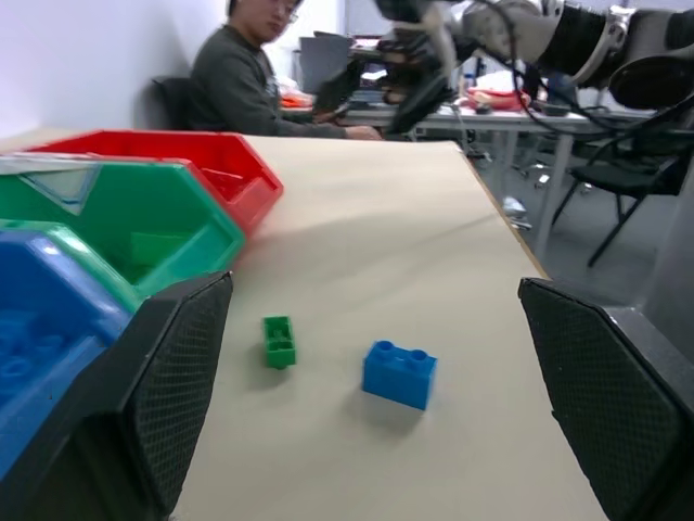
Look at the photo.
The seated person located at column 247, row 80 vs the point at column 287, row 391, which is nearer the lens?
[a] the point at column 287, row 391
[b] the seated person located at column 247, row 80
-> [a] the point at column 287, row 391
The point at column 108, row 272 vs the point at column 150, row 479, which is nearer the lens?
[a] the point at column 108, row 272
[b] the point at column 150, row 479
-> [b] the point at column 150, row 479
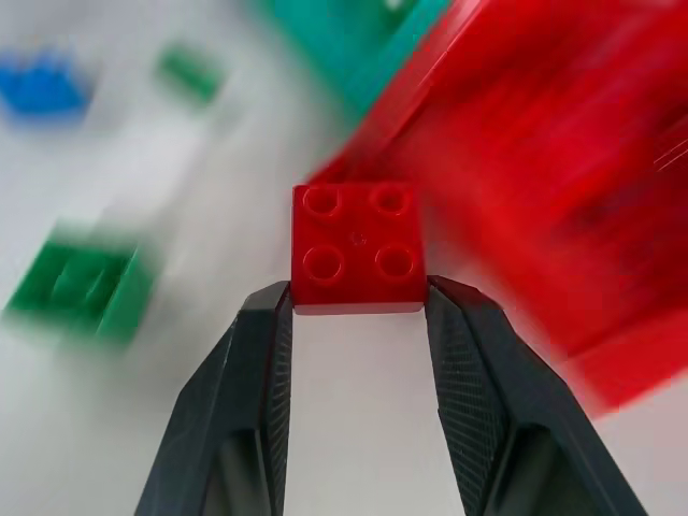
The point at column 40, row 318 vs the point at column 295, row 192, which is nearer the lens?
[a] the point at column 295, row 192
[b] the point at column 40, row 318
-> [a] the point at column 295, row 192
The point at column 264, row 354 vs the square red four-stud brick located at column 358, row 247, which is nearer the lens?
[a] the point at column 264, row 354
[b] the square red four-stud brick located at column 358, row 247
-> [a] the point at column 264, row 354
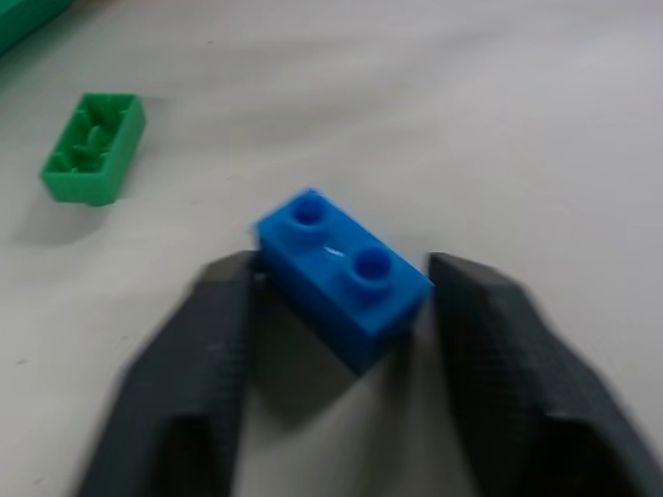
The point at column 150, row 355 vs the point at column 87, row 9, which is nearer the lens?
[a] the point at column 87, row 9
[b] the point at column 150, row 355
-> [b] the point at column 150, row 355
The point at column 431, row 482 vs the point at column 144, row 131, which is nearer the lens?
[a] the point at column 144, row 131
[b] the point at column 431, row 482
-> [b] the point at column 431, row 482
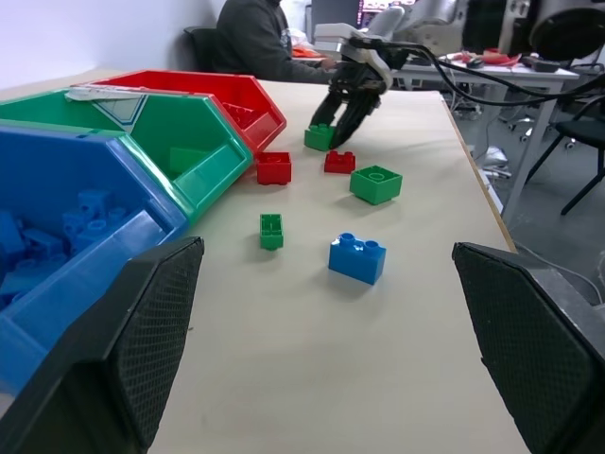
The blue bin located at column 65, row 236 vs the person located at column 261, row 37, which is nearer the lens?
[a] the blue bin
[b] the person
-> [a] the blue bin
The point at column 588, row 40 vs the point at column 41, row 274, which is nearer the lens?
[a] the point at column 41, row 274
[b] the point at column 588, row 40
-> [a] the point at column 41, row 274
